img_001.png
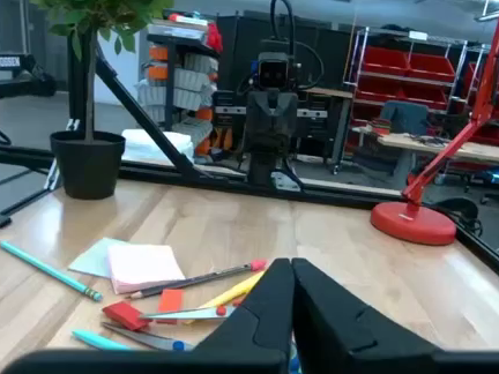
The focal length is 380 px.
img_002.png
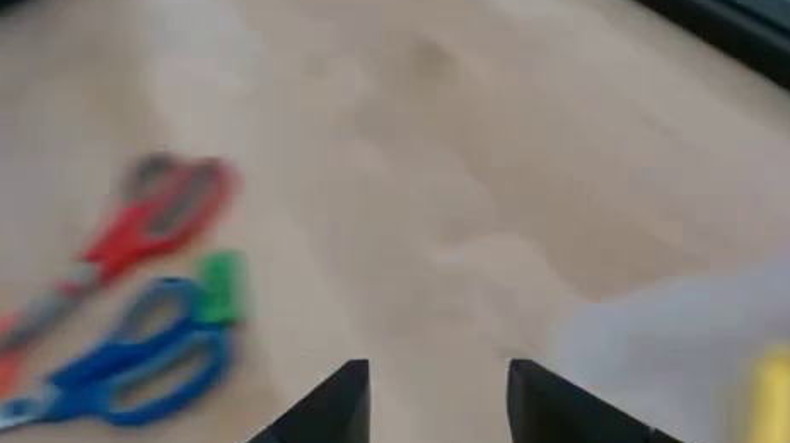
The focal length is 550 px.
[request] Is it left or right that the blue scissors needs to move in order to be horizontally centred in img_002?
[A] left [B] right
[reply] B
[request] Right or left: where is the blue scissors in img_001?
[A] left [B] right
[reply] A
